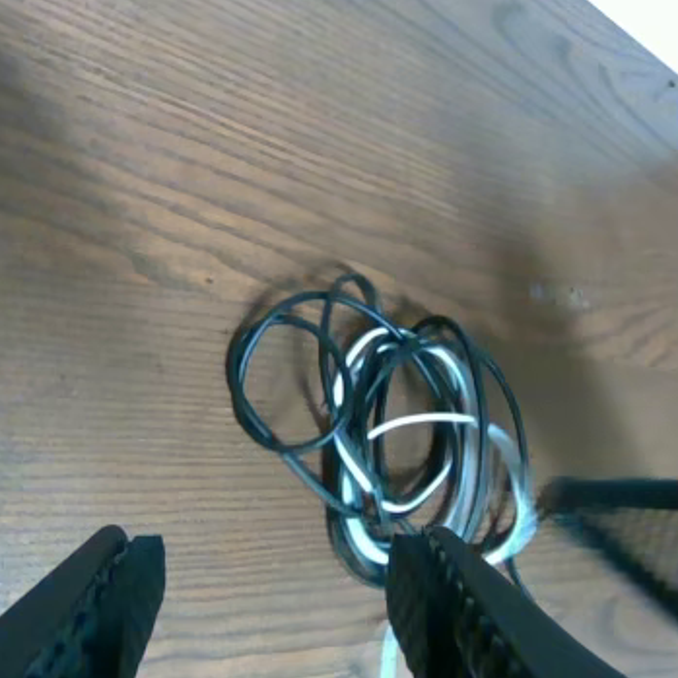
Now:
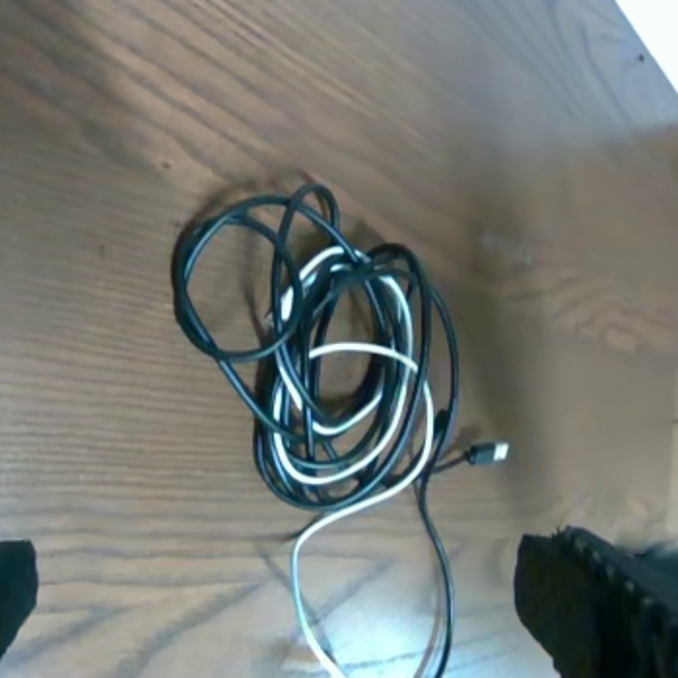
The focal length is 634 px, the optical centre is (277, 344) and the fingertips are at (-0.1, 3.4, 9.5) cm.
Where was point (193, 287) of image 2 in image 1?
[249, 388]
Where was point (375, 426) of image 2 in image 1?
[449, 495]
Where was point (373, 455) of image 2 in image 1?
[452, 525]
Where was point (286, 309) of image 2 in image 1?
[338, 396]
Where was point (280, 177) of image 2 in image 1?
[318, 271]
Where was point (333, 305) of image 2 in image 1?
[386, 383]
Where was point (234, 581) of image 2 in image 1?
[324, 673]
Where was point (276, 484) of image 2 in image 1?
[356, 568]
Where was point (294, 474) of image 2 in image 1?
[373, 556]
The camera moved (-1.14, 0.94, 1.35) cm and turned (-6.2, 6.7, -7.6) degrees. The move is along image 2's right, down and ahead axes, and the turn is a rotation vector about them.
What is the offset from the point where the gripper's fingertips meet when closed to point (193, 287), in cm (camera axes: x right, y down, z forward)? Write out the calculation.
In image 1: (249, 388)
Lens distortion: small
Without the rotation = (249, 388) rotated by (6.2, -6.7, 7.6) degrees = (173, 310)
Parallax in y = 310 − 287 = 23 px
Pixels from centre = 310 − 344 = -34 px
Depth = (focal length × move down − pixels from centre × move ahead) ÷ parallax = (634 × 0.94 − (-34) × 1.35) ÷ 23 = (595.96 − (-45.9)) ÷ 23 = 641.86 ÷ 23 = 27.9 cm
Right of the camera = (x − centre x) × depth ÷ focal length = (193 − 277) × 27.9 ÷ 634 = -3.7 cm
Down from the camera = (y − centre y) × depth ÷ focal length = (287 − 344) × 27.9 ÷ 634 = -2.5 cm
Offset = (right, down, depth) − fingertips = (-3.7, -2.5, 27.9) − (-0.1, 3.4, 9.5) = (-3.6, -5.9, 18.4) cm
Is that point where the fingertips would close? no
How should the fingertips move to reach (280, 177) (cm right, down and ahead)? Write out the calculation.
In image 1: (318, 271)
Lens distortion: small
Without the rotation = (318, 271) rotated by (6.2, -6.7, 7.6) degrees = (258, 202)
Parallax in y = 202 − 177 = 25 px
Pixels from centre = 202 − 344 = -142 px
Depth = (focal length × move down − pixels from centre × move ahead) ÷ parallax = (634 × 0.94 − (-142) × 1.35) ÷ 25 = (595.96 − (-191.7)) ÷ 25 = 787.66 ÷ 25 = 31.5 cm
Right of the camera = (x − centre x) × depth ÷ focal length = (280 − 277) × 31.5 ÷ 634 = 0.1 cm
Down from the camera = (y − centre y) × depth ÷ focal length = (177 − 344) × 31.5 ÷ 634 = -8.3 cm
Offset = (right, down, depth) − fingertips = (0.1, -8.3, 31.5) − (-0.1, 3.4, 9.5) = (0.2, -11.7, 22.0) cm
Is that point where the fingertips would close? no
